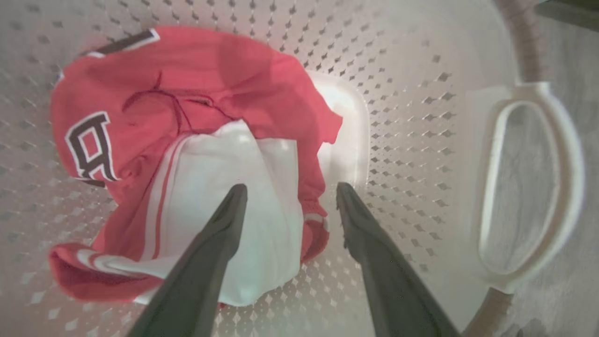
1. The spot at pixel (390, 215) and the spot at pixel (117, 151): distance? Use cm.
22
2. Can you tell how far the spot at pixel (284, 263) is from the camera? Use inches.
6
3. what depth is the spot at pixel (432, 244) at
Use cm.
16
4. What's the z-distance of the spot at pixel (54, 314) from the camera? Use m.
0.13
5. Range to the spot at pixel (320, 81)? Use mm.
212
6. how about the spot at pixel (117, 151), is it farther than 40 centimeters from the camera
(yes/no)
no
